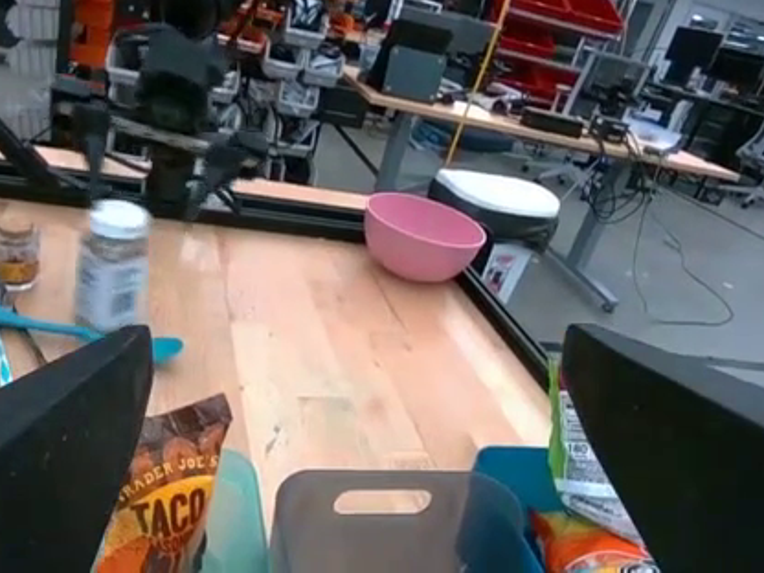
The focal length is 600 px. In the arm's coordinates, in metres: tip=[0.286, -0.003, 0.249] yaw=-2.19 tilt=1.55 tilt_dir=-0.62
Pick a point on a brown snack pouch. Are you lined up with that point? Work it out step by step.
Brown snack pouch: at (155, 533)
Going straight down, the gripper lands: below the picture
Gap right in the picture ≈ -0.043 m
Gap up in the picture ≈ 0.107 m
Picture right, in the arm's axes = (cos(yaw), sin(yaw)) = (cos(-2.19), sin(-2.19)) = (-0.580, -0.814)
Picture up, in the arm's axes = (-sin(yaw), cos(yaw)) = (0.814, -0.580)
Move = gap right × picture right + gap up × picture up = -0.043 × (-0.580, -0.814) + 0.107 × (0.814, -0.580) = (0.112, -0.027) m
Target = tip + move = (0.286, -0.003) + (0.112, -0.027) = (0.398, -0.030) m
Length of the move = √(0.112² + (-0.027)²) = 0.115 m
Lined up (within 0.02 m)? 0.115 ≥ 0.02, so no
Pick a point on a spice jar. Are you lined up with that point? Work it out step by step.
Spice jar: at (114, 248)
Going straight down, the gripper lands: below the picture
Gap right in the picture ≈ -0.132 m
Gap up in the picture ≈ 0.340 m
Picture right, in the arm's axes = (cos(yaw), sin(yaw)) = (cos(-2.19), sin(-2.19)) = (-0.580, -0.814)
Picture up, in the arm's axes = (-sin(yaw), cos(yaw)) = (0.814, -0.580)
Move = gap right × picture right + gap up × picture up = -0.132 × (-0.580, -0.814) + 0.340 × (0.814, -0.580) = (0.353, -0.090) m
Target = tip + move = (0.286, -0.003) + (0.353, -0.090) = (0.639, -0.093) m
Length of the move = √(0.353² + (-0.090)²) = 0.364 m
Lined up (within 0.02 m)? 0.364 ≥ 0.02, so no
